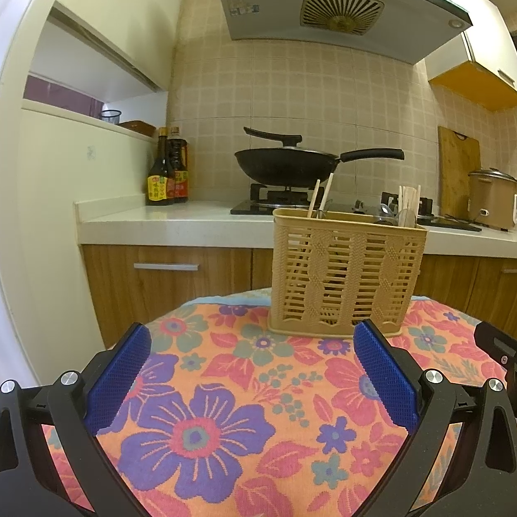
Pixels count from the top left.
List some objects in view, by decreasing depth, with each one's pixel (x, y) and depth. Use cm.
- wooden cutting board: [459, 153], 89.7 cm
- sauce bottle: [177, 147], 87.0 cm
- sauce bottle: [160, 177], 77.8 cm
- gas stove: [263, 201], 75.5 cm
- black wok: [289, 165], 63.8 cm
- beige plastic basket: [333, 273], 27.5 cm
- floral tablecloth: [228, 415], 18.5 cm

